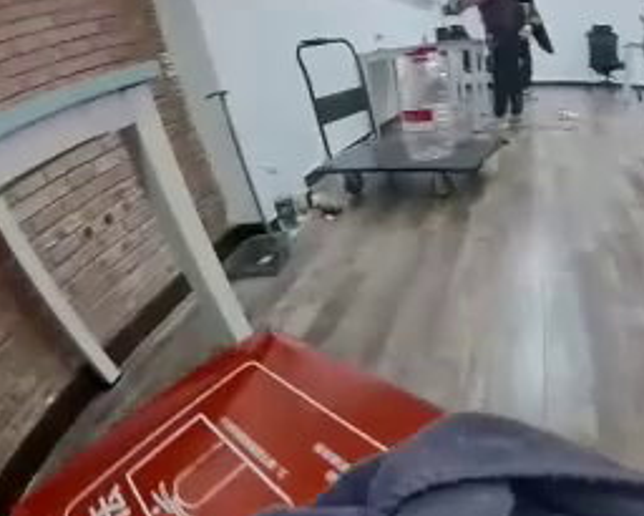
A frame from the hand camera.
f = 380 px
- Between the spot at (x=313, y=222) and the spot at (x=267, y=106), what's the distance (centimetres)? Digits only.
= 61
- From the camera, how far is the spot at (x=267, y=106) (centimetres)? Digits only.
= 194
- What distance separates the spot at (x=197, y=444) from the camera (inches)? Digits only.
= 7
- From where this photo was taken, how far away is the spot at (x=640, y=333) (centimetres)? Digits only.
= 75
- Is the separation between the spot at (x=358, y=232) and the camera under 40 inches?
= no
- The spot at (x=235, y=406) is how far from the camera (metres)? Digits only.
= 0.19
